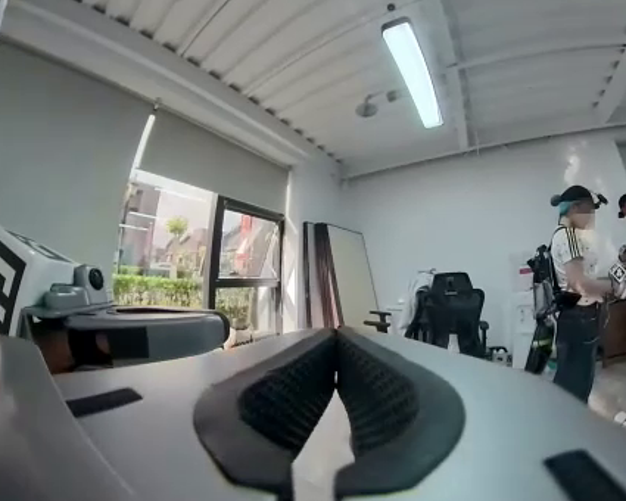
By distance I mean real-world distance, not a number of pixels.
point <448, 162> ↔ point <522, 288> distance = 1.93 metres
point <452, 313> camera range = 1.68 metres
point <332, 299> z distance from camera = 2.59 metres
